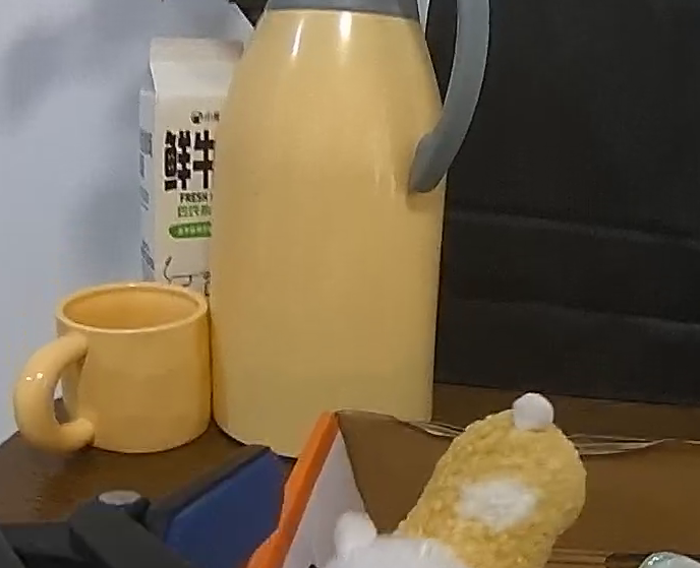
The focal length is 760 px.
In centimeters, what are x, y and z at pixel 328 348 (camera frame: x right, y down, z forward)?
(-1.2, 3.5, 41.6)

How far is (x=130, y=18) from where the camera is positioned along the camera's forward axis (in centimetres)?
66.8

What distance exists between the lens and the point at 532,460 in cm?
24.4

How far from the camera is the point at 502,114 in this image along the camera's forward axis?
0.513 metres

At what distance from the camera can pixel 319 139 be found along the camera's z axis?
39.0 cm

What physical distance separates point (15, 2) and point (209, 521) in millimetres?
733

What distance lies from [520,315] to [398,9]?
241mm

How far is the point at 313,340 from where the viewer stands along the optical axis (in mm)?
416

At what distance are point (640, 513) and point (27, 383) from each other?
0.314m

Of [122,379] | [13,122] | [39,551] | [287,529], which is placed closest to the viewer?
[39,551]

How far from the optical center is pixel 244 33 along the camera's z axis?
0.644m

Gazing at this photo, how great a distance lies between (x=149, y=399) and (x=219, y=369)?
0.048 meters

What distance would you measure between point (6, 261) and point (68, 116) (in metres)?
0.174

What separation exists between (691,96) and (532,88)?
111 millimetres

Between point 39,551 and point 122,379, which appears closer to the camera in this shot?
point 39,551

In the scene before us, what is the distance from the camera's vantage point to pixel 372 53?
39.0 cm

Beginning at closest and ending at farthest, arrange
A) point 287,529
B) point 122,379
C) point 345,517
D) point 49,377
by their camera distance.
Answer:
point 287,529 < point 345,517 < point 49,377 < point 122,379

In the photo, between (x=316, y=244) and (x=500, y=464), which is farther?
(x=316, y=244)

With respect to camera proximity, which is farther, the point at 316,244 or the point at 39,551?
the point at 316,244

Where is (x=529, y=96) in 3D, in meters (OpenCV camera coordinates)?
(0.122, -0.131, 0.506)

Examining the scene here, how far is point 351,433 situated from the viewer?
334mm

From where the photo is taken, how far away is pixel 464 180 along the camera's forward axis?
52.8 centimetres

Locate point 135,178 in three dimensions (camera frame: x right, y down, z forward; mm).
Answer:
(-207, -97, 702)
